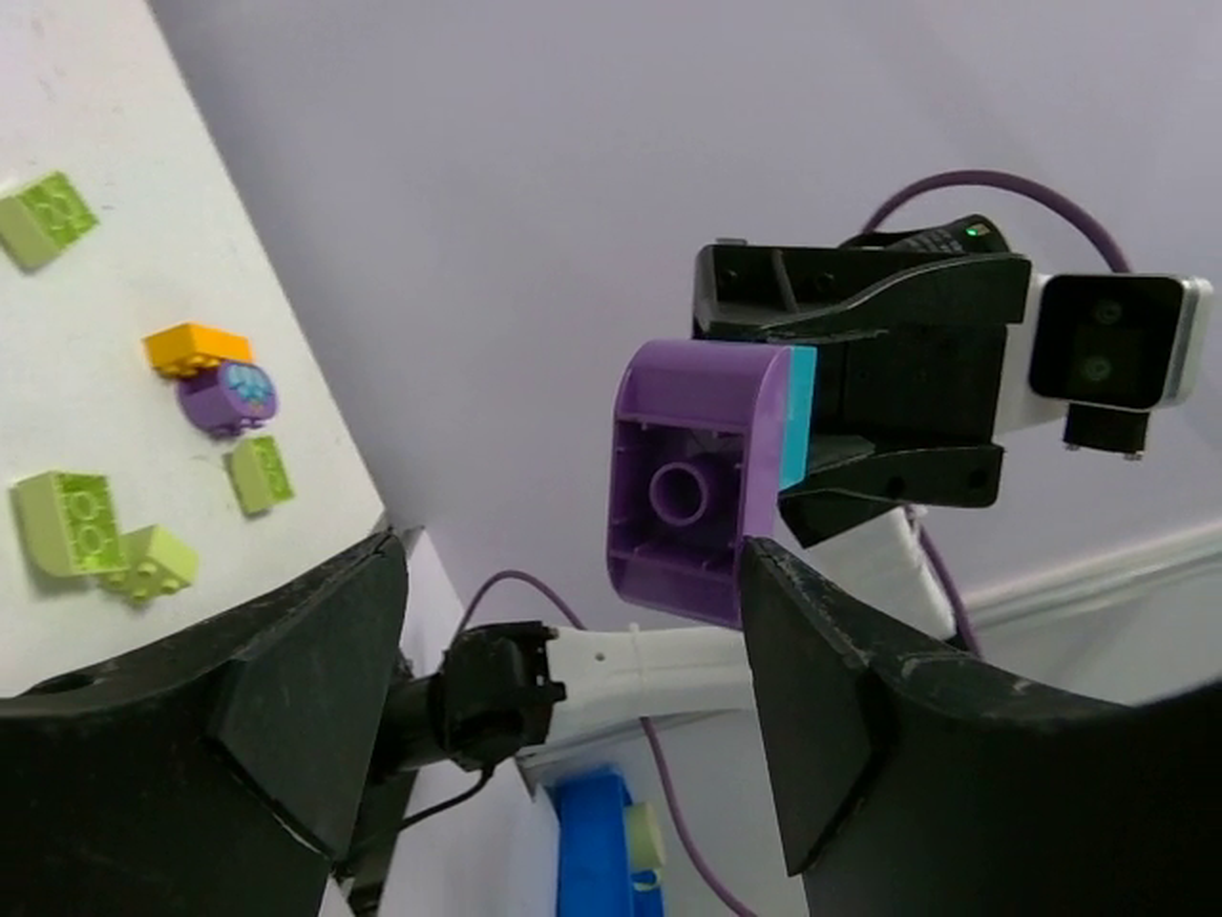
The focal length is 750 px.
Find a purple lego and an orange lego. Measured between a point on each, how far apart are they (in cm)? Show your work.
Purple lego: pixel (697, 444), depth ~ 16.1 cm
Orange lego: pixel (188, 348), depth ~ 44.9 cm
Gap in the image plane ~ 27.7 cm
Depth gap = 44.9 - 16.1 = 28.8 cm
Straight-line distance = sqrt(gap in the image plane**2 + depth gap**2) = sqrt(27.7**2 + 28.8**2) = 40.0 cm
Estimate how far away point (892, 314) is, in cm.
21.1
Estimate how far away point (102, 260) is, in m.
0.436
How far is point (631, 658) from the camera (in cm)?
52.9
